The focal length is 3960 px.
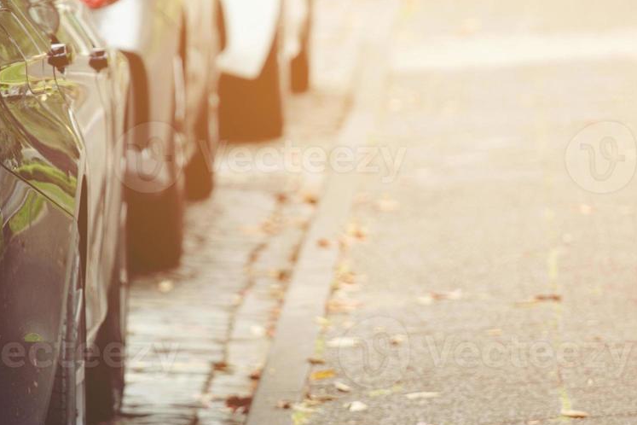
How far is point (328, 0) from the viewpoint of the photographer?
30.7 m

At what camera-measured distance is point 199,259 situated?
1607 centimetres

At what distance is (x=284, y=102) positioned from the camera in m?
20.7

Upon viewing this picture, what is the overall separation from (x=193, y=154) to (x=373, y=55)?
783cm

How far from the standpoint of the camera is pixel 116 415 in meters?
12.0

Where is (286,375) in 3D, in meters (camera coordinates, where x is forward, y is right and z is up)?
(12.46, -0.10, -0.51)

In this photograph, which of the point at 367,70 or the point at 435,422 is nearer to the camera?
the point at 435,422

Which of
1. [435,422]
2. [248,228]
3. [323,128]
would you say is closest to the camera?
[435,422]

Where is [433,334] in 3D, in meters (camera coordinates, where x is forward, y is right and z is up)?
(13.23, 0.38, -0.41)

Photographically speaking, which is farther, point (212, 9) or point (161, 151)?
point (212, 9)

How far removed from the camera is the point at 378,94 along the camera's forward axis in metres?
22.6

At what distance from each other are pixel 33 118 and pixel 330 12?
69.4 feet

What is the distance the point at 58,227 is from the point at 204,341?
17.8 ft

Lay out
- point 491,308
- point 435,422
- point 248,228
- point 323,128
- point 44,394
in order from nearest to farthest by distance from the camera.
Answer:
point 44,394 < point 435,422 < point 491,308 < point 248,228 < point 323,128

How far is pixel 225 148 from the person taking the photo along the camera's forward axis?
807 inches

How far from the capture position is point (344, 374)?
12.4 metres

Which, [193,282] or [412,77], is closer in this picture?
[193,282]

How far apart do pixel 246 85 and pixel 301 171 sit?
120 centimetres

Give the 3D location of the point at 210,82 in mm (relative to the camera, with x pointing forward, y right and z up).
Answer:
(17158, -469, 563)

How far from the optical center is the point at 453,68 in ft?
78.5

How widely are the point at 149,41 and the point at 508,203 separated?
11.2 ft

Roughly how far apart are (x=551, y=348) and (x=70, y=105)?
3812 mm

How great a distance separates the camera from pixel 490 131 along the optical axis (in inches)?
797
